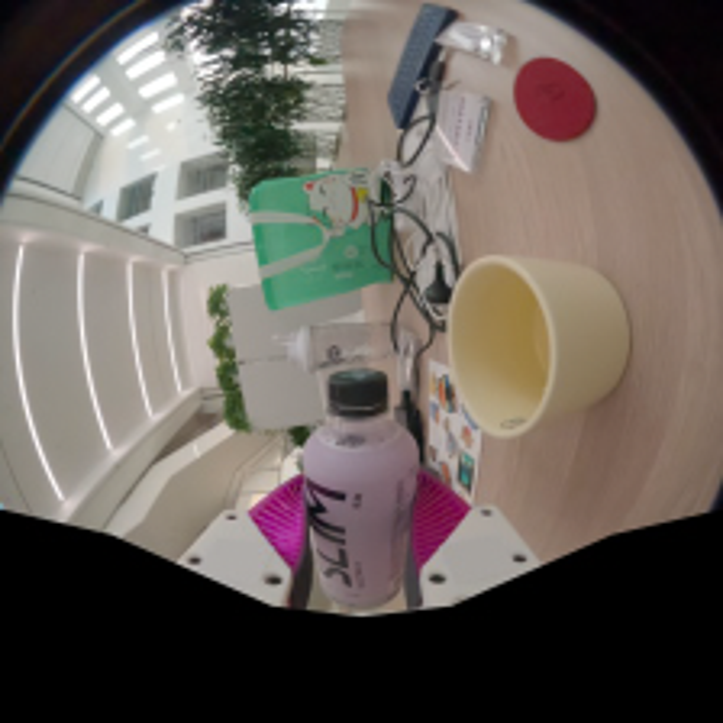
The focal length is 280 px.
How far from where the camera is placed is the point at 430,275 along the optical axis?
35.5 cm

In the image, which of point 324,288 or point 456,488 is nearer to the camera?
point 456,488

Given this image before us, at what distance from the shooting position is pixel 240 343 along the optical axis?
2.78m

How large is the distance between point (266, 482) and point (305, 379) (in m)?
3.63

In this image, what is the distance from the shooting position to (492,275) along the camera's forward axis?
0.14 m

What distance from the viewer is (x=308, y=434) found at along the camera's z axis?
3.29m

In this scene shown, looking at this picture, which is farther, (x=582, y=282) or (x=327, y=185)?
(x=327, y=185)

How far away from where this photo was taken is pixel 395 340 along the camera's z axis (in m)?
0.53

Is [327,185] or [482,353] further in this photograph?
[327,185]

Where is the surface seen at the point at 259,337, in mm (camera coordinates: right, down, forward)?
(-1075, -235, 2792)

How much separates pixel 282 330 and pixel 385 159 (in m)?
2.51

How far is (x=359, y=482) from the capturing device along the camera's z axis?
3.86 inches

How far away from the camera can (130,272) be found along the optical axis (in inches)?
171.73

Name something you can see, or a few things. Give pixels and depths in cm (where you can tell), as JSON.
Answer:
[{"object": "red round lid", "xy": [556, 98]}, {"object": "light wooden table", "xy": [614, 195]}, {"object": "bottle", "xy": [356, 501], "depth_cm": 9.9}, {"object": "cream-coloured cup", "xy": [530, 340], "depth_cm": 16.9}]

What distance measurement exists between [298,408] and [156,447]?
16.281 ft

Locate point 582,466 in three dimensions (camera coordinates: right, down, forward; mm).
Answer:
(154, 75, 140)

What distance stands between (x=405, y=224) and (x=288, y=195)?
22.8cm

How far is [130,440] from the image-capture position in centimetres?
422.3
